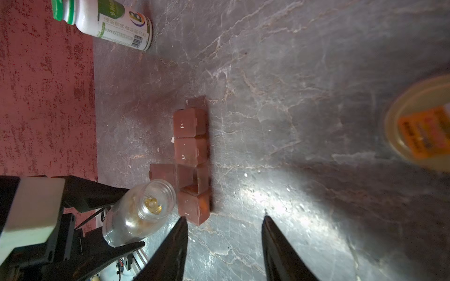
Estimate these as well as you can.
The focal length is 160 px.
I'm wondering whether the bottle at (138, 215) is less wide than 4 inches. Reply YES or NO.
YES.
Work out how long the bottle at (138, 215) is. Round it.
3 inches.
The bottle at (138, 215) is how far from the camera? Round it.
6 inches.
